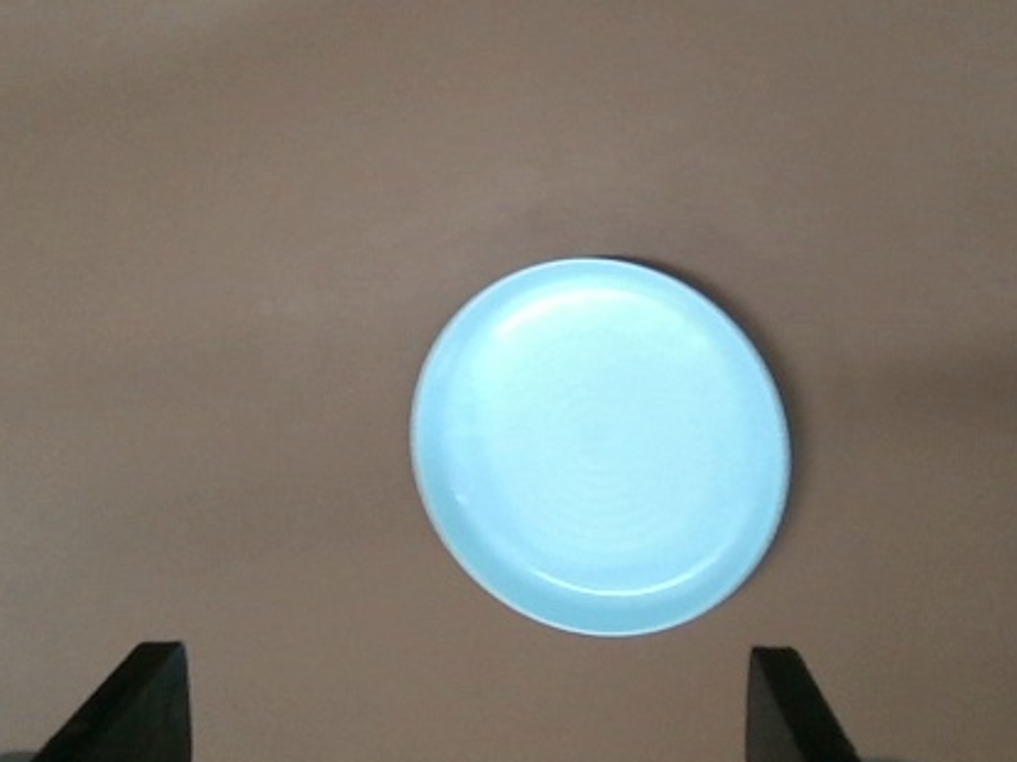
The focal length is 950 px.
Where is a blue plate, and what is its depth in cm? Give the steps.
Location: (604, 456)
Edges: (412, 447), (787, 447)
Size in pixels = 787 − 412 = 375 px
Physical size ≈ 18.4 cm
Distance from the camera = focal length × physical size ÷ size in pixels = 950 × 18.4 ÷ 375 = 46.6 cm
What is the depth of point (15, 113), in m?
0.567
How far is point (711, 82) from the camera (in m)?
0.434
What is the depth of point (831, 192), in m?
0.422
